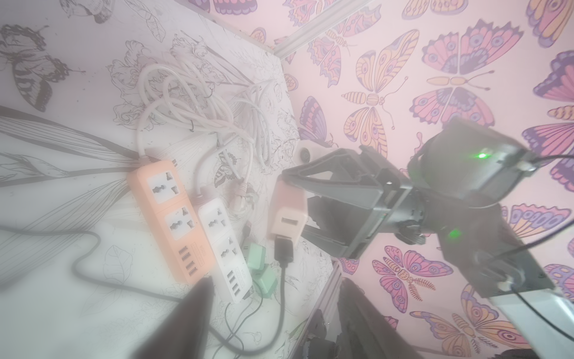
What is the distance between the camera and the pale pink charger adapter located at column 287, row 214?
151 mm

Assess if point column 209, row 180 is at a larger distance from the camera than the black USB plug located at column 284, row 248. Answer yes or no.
yes

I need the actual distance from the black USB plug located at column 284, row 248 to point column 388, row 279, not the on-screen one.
668 mm

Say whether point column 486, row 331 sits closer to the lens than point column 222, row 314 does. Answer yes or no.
no

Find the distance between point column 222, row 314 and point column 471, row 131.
235 mm

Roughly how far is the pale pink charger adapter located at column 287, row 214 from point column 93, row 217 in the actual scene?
226 mm

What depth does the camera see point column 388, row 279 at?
652 mm

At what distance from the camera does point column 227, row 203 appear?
384 mm

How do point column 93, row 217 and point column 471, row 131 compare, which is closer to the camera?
point column 471, row 131

